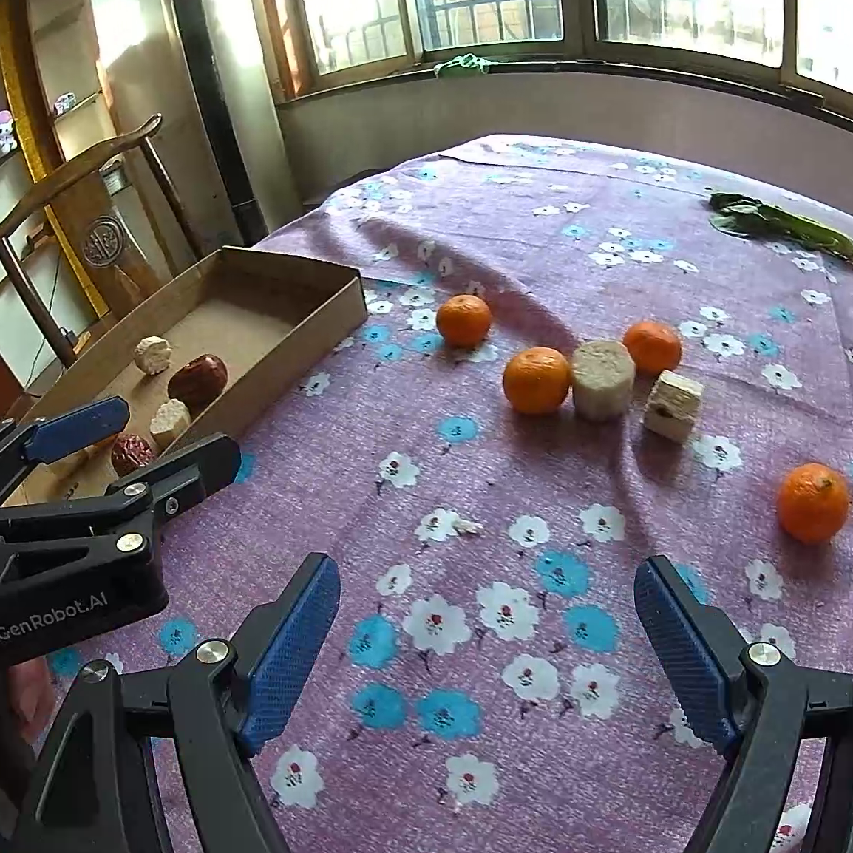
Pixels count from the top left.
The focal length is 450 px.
Prompt: How much jaw opening does the tangerine at [535, 382] require, in millimeters?
Response: 34 millimeters

Prompt: how far apart the purple flowered cloth at [486, 726] and the shallow cardboard tray at [268, 312]
Give it in millimeters.
Response: 338 millimeters

